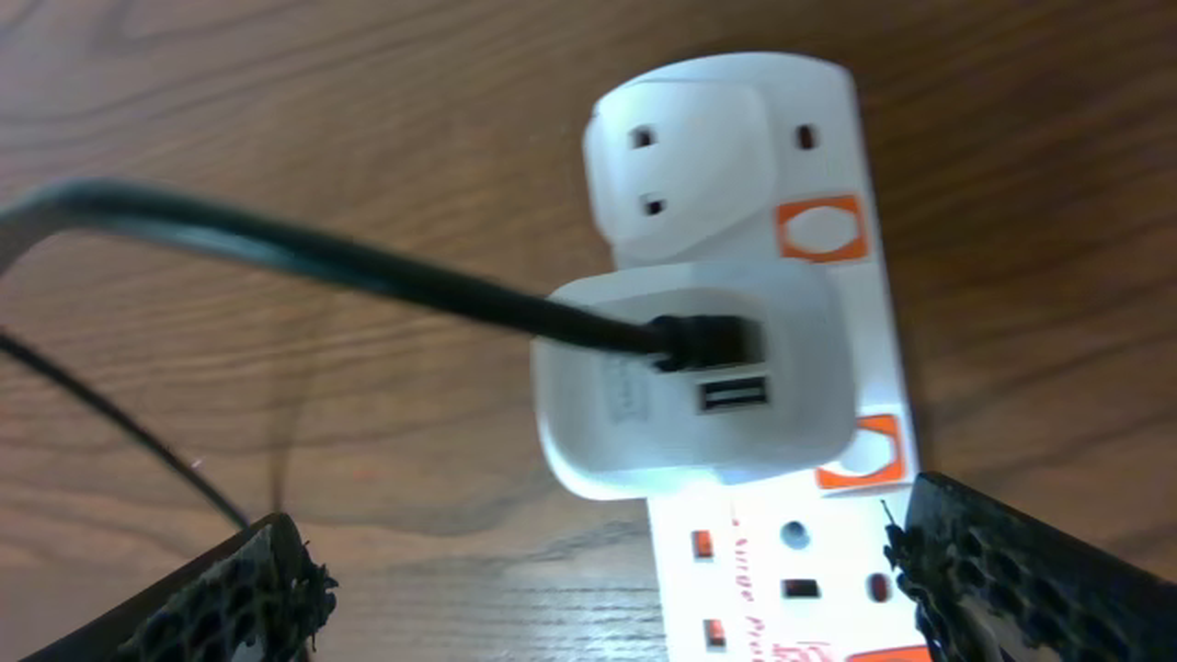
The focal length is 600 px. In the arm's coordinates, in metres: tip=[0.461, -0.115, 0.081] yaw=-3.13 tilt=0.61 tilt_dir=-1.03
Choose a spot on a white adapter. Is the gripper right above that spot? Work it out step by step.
White adapter: pixel (648, 431)
Spot straight below the gripper: (636, 505)
Gap right in the picture: about 0.003 m
Gap up in the picture: about 0.016 m
Picture right, in the arm's axes = (cos(yaw), sin(yaw)) = (cos(-3.13), sin(-3.13)) = (-1.000, -0.012)
Picture up, in the arm's axes = (-sin(yaw), cos(yaw)) = (0.012, -1.000)
Move = gap right * picture right + gap up * picture up = 0.003 * (-1.000, -0.012) + 0.016 * (0.012, -1.000) = (-0.003, -0.016) m
Target = tip + move = (0.461, -0.115) + (-0.003, -0.016) = (0.458, -0.131) m
Length of the move = sqrt((-0.003)^2 + (-0.016)^2) = 0.016 m
Lined up (within 0.02 m)? 0.016 < 0.02, so yes
